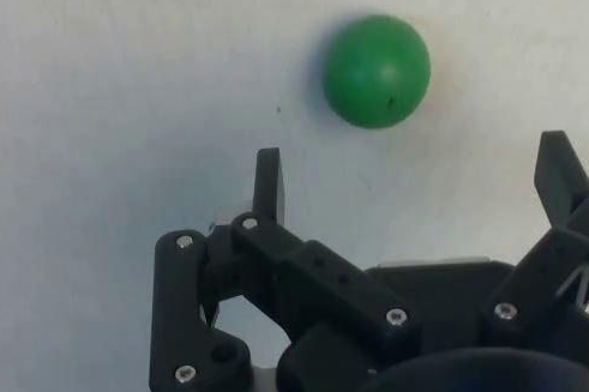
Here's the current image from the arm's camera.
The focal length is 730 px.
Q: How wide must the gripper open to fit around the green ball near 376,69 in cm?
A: 4.3
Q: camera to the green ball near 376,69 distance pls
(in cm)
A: 28.0
